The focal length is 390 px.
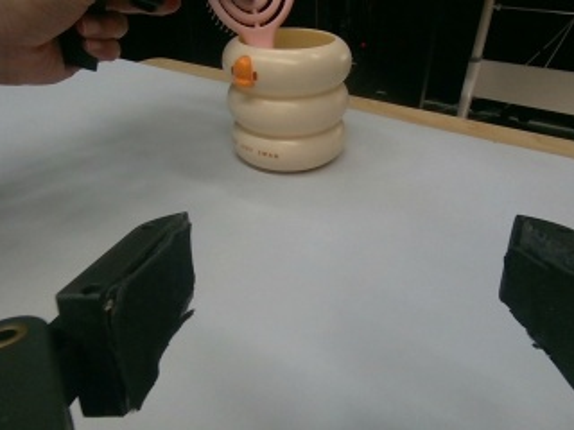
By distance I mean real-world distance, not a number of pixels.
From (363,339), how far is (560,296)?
0.132 meters

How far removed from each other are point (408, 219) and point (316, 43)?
0.562ft

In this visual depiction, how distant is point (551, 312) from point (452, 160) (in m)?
0.293

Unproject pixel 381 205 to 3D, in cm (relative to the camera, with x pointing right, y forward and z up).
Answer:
(7.1, 28.8, 0.7)

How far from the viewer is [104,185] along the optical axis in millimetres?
321

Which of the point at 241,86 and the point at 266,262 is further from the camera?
the point at 241,86

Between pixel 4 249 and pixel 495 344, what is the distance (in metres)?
0.296

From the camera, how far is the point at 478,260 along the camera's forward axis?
0.779 feet

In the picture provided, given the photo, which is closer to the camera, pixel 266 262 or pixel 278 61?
pixel 266 262

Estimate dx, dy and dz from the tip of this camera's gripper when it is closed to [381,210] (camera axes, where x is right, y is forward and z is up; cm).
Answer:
(5.4, 17.1, 1.0)

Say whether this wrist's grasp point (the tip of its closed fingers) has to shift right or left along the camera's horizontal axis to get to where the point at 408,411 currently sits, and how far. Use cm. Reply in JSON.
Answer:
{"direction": "right", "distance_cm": 3.7}

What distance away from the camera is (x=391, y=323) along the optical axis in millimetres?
202

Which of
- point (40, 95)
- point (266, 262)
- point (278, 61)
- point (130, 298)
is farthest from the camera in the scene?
point (40, 95)

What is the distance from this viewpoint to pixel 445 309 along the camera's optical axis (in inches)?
8.18

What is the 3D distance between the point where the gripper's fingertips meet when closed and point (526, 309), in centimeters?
5.0

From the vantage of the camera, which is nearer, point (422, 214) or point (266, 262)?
point (266, 262)

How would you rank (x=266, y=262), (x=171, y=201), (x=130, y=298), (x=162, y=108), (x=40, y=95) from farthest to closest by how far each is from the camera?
(x=40, y=95) → (x=162, y=108) → (x=171, y=201) → (x=266, y=262) → (x=130, y=298)

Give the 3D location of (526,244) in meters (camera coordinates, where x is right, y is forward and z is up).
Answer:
(0.052, 0.082, -0.006)

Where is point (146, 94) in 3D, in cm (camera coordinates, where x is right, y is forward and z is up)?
(-17.6, 49.9, 15.2)

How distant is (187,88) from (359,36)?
1.584m

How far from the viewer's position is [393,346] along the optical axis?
190mm

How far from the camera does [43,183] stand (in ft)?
1.065

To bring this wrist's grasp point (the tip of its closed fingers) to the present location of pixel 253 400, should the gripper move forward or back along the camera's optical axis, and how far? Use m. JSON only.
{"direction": "forward", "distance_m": 0.060}

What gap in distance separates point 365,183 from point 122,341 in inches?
10.57

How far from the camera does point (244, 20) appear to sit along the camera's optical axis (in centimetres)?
28.3

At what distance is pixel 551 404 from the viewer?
16.3 cm

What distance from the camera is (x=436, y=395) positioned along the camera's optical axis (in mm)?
169
